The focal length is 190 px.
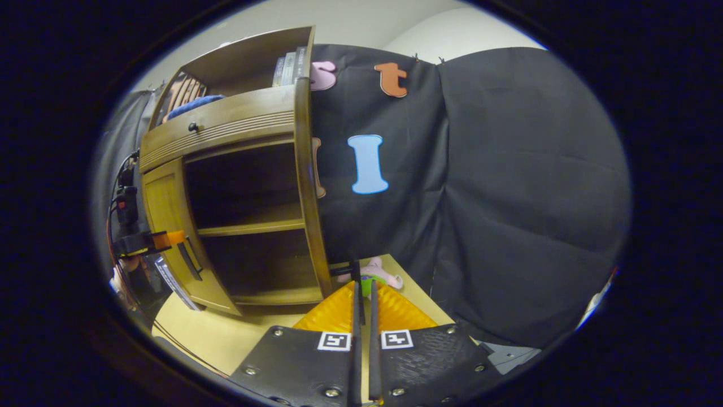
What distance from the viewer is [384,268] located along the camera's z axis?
823 millimetres

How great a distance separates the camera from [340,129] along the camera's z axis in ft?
2.647

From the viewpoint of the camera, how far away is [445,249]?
1077 mm

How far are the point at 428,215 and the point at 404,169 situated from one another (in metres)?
0.342

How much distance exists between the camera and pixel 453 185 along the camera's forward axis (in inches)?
37.17

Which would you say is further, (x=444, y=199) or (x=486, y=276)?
(x=444, y=199)

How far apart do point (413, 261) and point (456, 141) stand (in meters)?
0.866

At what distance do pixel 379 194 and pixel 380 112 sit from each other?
496 millimetres

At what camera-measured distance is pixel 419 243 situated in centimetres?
106.1

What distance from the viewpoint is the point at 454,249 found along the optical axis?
1019 millimetres

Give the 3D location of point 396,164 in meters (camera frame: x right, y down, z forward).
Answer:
(0.176, -0.252, 0.899)

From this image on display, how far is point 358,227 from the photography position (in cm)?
91.8

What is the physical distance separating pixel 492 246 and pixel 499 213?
204mm

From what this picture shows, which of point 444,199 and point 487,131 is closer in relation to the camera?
point 487,131

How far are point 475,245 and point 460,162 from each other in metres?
0.528

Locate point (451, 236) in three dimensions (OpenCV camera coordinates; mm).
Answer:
(554, 205, 1024)

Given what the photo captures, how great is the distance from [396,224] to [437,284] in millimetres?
669

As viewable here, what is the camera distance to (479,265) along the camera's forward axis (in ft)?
2.720

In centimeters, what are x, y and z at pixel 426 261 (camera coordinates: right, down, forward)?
(42.9, 40.8, 111.4)

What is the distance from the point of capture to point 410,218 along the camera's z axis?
1.004 m
